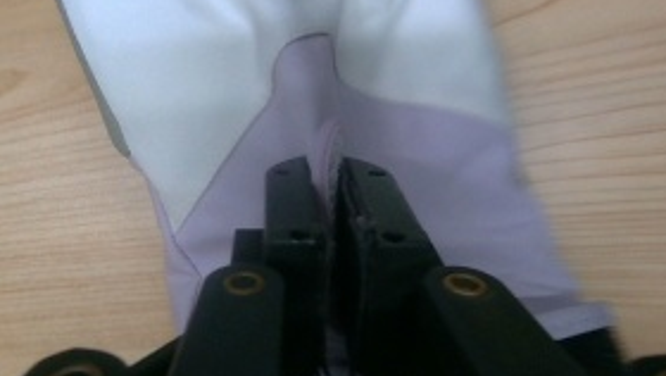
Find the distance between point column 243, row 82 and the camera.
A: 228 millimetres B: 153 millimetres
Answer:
B
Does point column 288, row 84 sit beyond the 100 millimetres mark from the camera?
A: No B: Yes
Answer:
B
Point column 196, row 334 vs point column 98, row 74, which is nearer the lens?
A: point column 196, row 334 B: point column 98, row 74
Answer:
A
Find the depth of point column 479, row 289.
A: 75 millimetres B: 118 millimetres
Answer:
A
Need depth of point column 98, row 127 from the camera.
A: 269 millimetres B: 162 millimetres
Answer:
B
